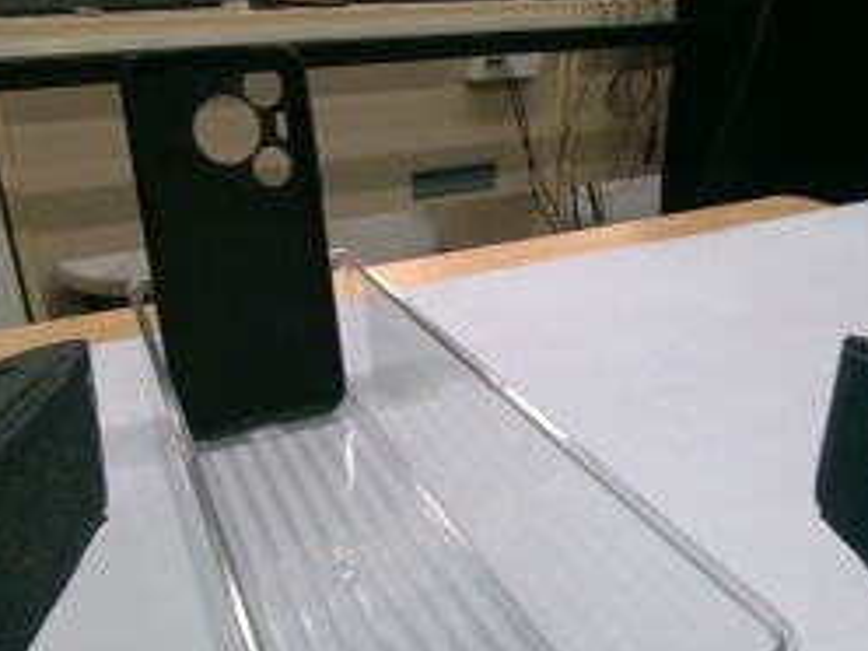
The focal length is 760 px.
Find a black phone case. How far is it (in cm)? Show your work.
Pixel: (274, 278)
Opposite edges: (207, 50), (268, 420)
Size in pixels = sqrt((268 - 207)^2 + (420 - 50)^2) = 375 px
True size: about 16.3 cm
Distance = focal length * true size / size in pixels = 760 * 16.3 / 375 = 33.0 cm
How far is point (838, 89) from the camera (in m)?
1.38
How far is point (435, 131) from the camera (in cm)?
159.7
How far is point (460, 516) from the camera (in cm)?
29.0
